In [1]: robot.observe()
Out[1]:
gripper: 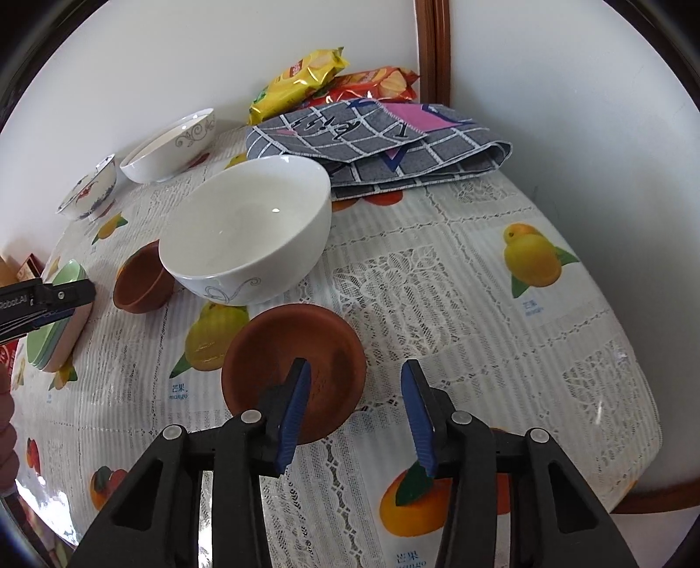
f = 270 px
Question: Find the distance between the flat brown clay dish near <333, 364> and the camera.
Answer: 12.7 cm

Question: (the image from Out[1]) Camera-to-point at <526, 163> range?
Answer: 32.8 cm

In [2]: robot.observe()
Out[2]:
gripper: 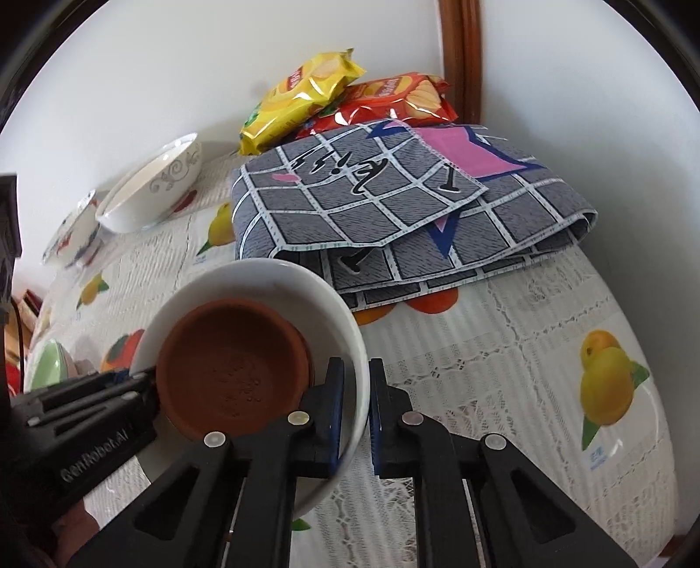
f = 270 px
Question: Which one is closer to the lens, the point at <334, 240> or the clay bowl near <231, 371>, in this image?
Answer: the clay bowl near <231, 371>

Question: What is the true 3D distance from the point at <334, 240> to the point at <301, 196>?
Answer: 6.4 cm

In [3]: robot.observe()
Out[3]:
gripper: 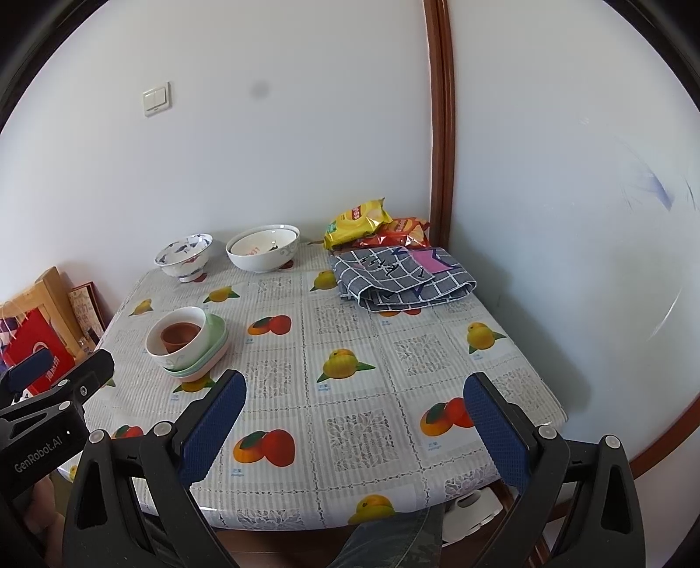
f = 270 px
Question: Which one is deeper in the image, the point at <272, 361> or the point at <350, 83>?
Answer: the point at <350, 83>

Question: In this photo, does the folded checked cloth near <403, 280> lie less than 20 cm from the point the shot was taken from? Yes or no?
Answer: no

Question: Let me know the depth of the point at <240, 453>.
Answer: 28.1 cm

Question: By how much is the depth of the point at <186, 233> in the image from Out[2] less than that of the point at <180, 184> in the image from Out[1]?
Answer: 5.1 cm

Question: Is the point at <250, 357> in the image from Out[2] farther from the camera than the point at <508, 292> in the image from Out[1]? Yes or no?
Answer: no

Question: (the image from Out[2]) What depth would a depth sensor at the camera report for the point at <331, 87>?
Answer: 22.5 cm

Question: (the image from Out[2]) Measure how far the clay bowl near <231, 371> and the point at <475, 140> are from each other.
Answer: 25.7 cm

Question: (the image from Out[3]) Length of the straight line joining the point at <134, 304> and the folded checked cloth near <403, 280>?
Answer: 69.3 cm

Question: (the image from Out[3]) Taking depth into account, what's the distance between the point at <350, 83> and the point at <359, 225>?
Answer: 41.0 cm

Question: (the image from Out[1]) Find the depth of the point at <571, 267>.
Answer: 16.9 cm

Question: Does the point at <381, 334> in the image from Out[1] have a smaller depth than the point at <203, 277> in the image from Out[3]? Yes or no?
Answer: yes

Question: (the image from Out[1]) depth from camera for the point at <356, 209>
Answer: 22.3 cm

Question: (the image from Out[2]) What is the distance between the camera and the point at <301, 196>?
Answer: 18.3 cm

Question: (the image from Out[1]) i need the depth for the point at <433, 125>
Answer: 25.0 cm

